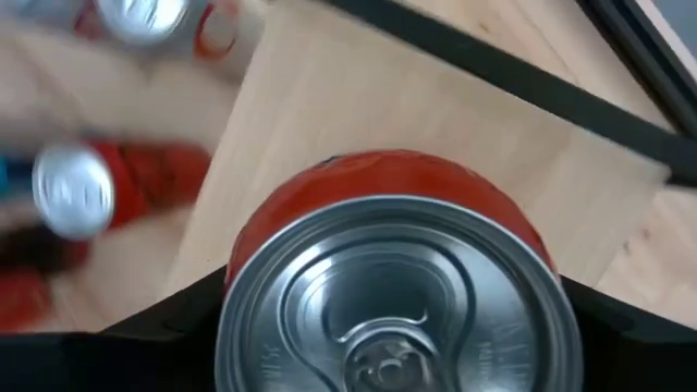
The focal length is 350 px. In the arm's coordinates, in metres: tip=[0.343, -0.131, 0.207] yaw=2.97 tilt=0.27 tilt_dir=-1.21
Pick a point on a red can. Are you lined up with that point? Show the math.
Red can: pixel (402, 271)
Going straight down, the gripper lands at: (379, 257)
Offset right in the image ≈ 0.006 m
Offset up in the image ≈ 0.010 m (as if seen from straight overhead; perspective puts the point's pixel below the landing spot)
Image right, in the arm's axes = (cos(yaw), sin(yaw)) = (cos(2.97), sin(2.97)) = (-0.985, 0.171)
Image up, in the arm's axes = (-sin(yaw), cos(yaw)) = (-0.171, -0.985)
Move = offset right * image right + offset up * image up = 0.006 * (-0.985, 0.171) + 0.010 * (-0.171, -0.985) = (-0.008, -0.009) m
New position = tip + move = (0.343, -0.131) + (-0.008, -0.009) = (0.335, -0.140) m
Length of the move = sqrt((-0.008)^2 + (-0.009)^2) = 0.012 m
Lined up (within 0.02 m)? 0.012 < 0.02, so yes
